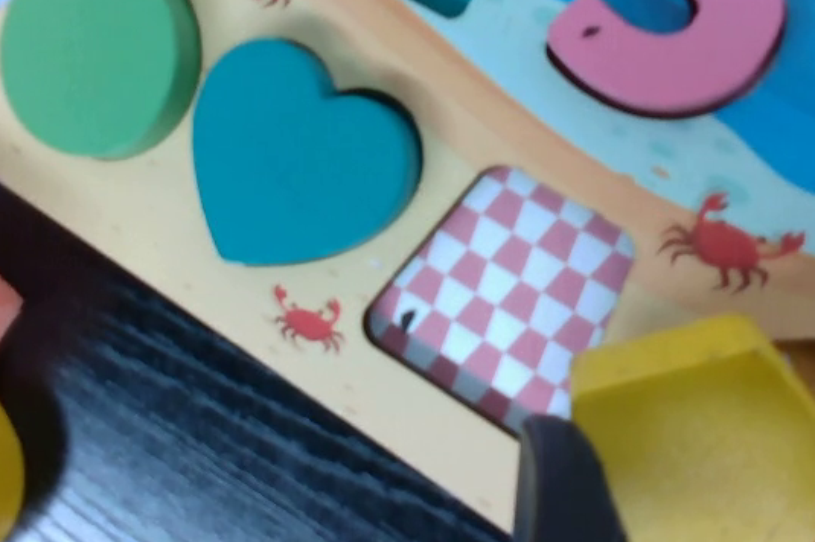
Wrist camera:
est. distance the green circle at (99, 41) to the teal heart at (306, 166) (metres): 0.028
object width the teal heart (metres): 0.026
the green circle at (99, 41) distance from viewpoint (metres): 0.104
